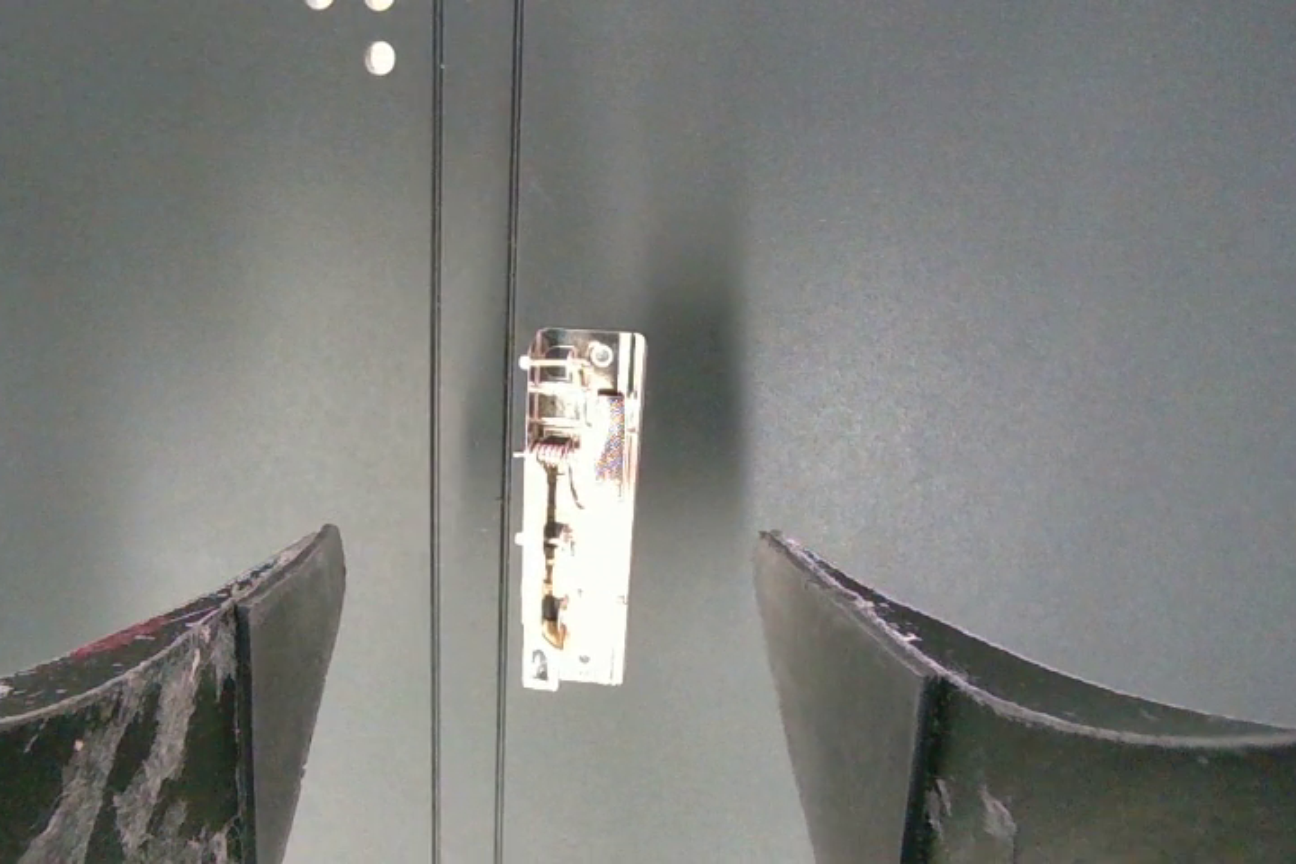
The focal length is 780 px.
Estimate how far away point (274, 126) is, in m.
0.20
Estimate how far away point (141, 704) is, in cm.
7.6
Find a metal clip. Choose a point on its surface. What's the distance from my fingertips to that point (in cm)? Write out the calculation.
Where the fingertips would meet: at (546, 545), depth ~ 14.9 cm
Metal clip: at (582, 510), depth ~ 21.5 cm
Forward = object depth - fingertip depth = 21.5 - 14.9 = 6.6 cm
Right of the fingertips ~ 0.8 cm
Down from the fingertips ~ 0.0 cm
Straight-line distance = sqrt(forward**2 + right**2 + down**2) = sqrt(6.6**2 + 0.8**2 + 0.0**2) = 6.6 cm
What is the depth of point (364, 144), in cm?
20.1
